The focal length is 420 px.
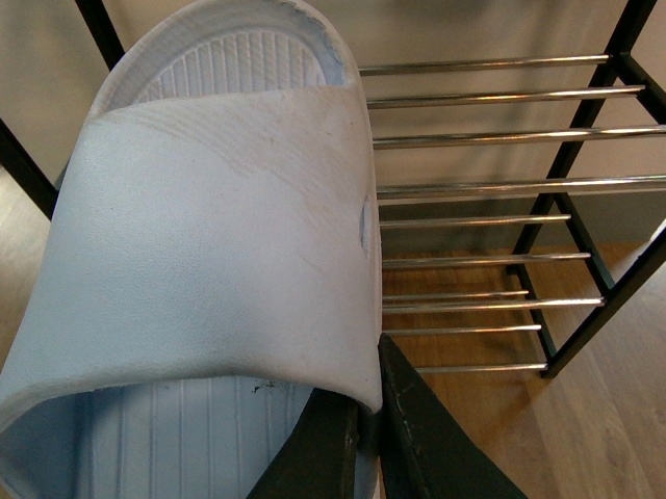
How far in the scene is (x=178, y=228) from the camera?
78mm

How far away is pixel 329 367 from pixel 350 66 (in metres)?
0.09

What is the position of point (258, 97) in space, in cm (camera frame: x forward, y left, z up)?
(9.3, 1.7, 3.6)

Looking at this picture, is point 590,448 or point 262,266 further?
point 590,448

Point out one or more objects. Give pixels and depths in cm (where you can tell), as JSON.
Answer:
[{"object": "pale blue slide slipper", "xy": [220, 230], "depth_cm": 7.8}, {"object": "rack", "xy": [489, 187]}]

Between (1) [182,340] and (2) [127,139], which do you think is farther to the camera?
(2) [127,139]

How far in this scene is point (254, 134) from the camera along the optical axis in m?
0.09

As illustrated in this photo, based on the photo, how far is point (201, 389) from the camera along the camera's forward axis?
117 millimetres

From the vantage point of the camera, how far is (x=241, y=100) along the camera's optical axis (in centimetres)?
9.2

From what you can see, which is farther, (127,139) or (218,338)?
(127,139)

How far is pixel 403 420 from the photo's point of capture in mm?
69

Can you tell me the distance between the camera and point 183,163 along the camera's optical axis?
0.278 feet

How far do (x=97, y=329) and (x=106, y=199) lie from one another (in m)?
0.03

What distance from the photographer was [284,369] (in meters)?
0.07

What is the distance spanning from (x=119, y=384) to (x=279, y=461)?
30 millimetres

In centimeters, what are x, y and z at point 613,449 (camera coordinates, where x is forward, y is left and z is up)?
(49.5, -33.8, -23.6)

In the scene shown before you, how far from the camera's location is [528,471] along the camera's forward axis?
1.595 ft
